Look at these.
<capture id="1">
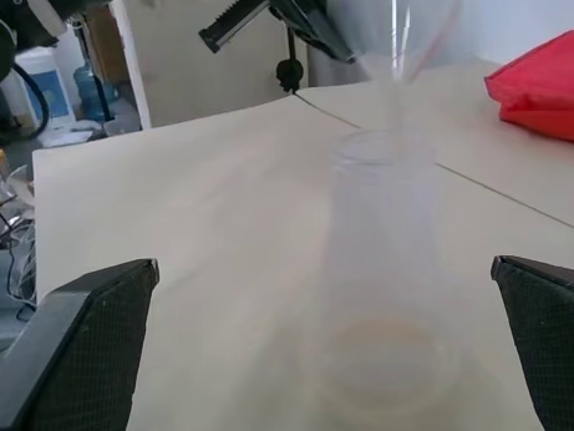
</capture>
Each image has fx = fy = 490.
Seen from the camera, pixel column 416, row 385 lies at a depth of 25.0 cm.
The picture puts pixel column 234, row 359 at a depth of 28.0 cm.
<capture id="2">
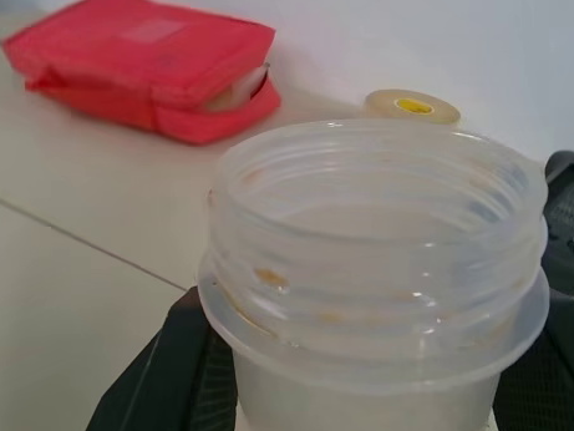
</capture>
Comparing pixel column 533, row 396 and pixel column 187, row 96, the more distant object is pixel column 187, row 96.
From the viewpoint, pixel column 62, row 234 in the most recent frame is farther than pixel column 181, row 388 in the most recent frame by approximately 26.9 cm.
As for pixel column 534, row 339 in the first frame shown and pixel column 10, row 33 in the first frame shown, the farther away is pixel column 10, row 33 in the first frame shown.
